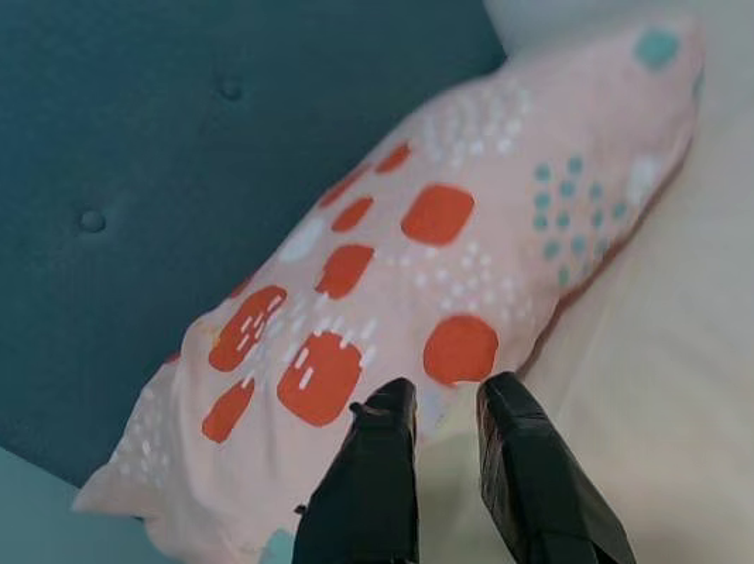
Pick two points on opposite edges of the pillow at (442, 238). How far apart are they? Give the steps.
Physical size ≈ 57.5 cm
Edges: (183, 561), (605, 37)
Apparent size = √((605 - 183)² + (561 - 37)²) = 673 px
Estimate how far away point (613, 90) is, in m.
0.48
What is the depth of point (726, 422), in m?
0.36
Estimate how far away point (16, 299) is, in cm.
55.4
